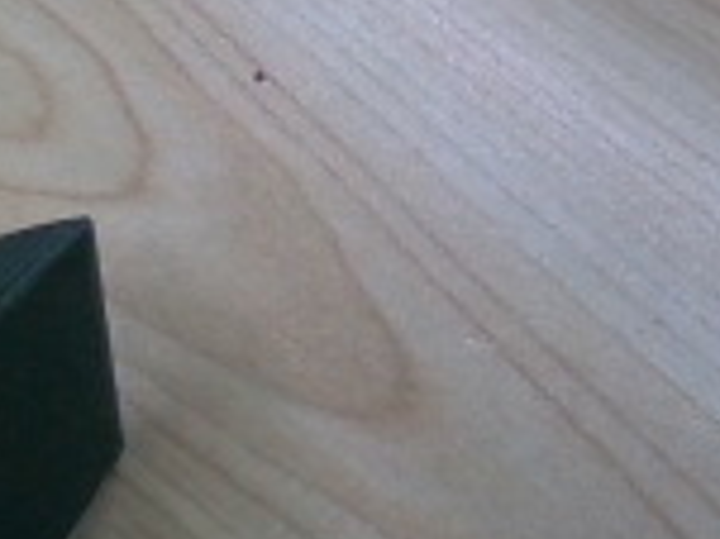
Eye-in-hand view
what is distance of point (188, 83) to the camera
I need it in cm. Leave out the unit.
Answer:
11.6
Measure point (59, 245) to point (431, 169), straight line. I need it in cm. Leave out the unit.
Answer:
4.2
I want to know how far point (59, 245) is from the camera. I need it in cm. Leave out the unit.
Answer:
7.9
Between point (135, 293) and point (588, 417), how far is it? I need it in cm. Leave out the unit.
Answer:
4.6
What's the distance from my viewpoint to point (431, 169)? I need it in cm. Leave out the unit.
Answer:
10.8
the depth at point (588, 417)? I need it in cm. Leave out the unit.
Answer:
9.6
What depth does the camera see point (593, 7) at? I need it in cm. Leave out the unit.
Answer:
11.3
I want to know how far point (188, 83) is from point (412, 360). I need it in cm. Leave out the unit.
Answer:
4.1
